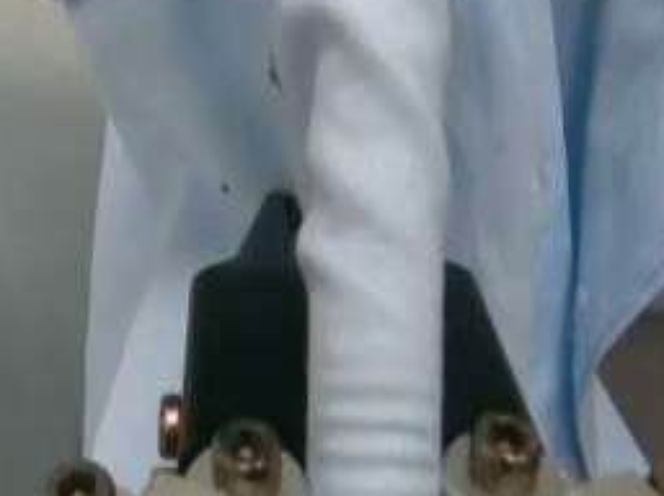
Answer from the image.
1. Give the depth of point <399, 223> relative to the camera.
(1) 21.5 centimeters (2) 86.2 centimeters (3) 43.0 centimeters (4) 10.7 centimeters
4
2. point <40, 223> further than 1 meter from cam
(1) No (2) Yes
1
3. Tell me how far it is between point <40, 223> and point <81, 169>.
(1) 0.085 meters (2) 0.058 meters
2
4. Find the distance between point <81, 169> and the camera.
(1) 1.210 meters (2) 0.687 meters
2
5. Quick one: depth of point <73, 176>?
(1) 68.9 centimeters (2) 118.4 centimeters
1
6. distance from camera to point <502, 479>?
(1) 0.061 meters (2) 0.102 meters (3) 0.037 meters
2
